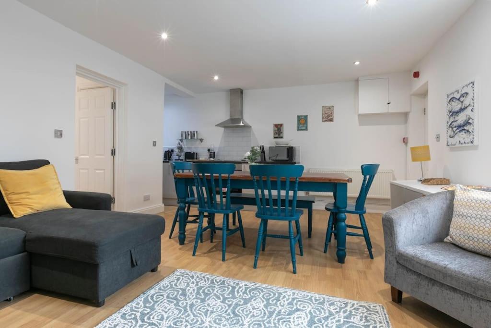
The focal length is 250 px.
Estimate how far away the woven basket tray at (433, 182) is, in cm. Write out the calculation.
Edge pixels: (420, 181), (450, 181)
Physical size ≈ 33.4 cm
Size in pixels = 450 - 420 = 30 px
Depth = focal length · physical size / size in pixels = 250 · 33.4 / 30 = 278.3 cm
